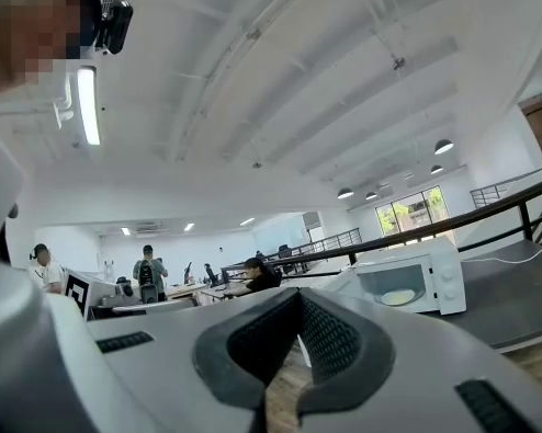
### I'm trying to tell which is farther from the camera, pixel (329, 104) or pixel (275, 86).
pixel (329, 104)

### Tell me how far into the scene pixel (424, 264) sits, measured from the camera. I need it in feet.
1.5 ft

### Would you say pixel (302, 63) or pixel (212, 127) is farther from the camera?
pixel (212, 127)

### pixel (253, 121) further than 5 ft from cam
yes

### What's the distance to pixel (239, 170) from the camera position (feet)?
14.9 ft

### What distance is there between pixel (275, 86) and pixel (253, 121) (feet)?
3.1 ft

